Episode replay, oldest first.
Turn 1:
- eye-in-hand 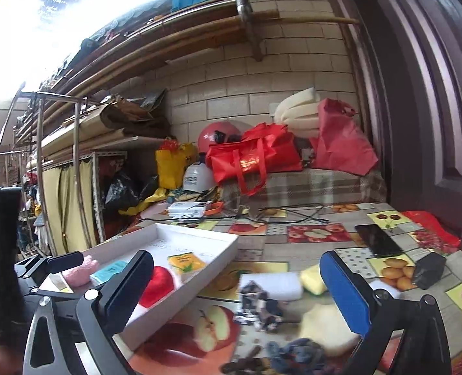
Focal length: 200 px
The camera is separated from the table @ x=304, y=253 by 369 millimetres.
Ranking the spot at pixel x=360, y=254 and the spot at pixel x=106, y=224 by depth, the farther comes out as the spot at pixel x=106, y=224.
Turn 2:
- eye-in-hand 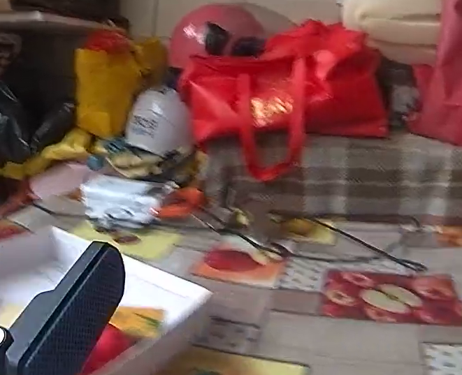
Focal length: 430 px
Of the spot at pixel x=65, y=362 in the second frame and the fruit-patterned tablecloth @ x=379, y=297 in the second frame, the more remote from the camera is the fruit-patterned tablecloth @ x=379, y=297 in the second frame.
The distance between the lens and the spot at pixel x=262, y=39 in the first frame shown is 1040 millimetres.
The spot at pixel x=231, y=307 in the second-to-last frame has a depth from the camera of 235 millimetres.
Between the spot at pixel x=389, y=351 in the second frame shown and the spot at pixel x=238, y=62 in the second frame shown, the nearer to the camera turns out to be the spot at pixel x=389, y=351 in the second frame shown.
